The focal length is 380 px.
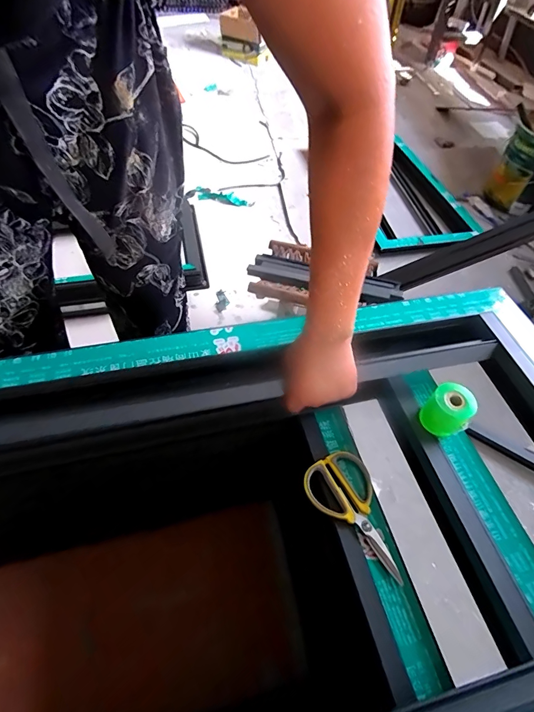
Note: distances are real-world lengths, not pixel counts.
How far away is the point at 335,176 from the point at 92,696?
3.962 ft

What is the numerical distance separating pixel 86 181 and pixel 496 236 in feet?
4.708

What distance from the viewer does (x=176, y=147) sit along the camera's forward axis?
510 millimetres

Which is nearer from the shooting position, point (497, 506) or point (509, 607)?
point (509, 607)

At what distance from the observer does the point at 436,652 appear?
1.371 ft

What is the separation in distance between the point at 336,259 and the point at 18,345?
1.762 ft

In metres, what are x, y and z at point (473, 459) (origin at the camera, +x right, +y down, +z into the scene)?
(0.261, 0.131, 0.483)

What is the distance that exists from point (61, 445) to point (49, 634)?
0.825 m

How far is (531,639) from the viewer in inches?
14.69

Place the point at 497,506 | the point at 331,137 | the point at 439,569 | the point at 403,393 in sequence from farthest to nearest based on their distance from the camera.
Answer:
the point at 439,569 → the point at 403,393 → the point at 497,506 → the point at 331,137

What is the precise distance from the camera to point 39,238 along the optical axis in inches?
22.38

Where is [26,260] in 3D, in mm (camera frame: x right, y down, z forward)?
(-347, -137, 553)

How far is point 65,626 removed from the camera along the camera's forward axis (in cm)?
101.4

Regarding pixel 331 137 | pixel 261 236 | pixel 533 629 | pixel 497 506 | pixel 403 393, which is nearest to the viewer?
pixel 331 137

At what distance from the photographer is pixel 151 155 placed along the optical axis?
470mm

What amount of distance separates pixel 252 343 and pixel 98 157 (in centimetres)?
28.3

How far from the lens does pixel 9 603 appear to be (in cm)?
102.3

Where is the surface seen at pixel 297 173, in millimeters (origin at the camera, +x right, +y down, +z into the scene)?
(150, -886, 1861)

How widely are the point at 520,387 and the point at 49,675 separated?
1.179m

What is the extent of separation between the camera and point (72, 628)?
3.323 feet

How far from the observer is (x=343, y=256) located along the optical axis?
1.166 ft

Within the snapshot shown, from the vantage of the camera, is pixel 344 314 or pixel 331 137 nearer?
pixel 331 137
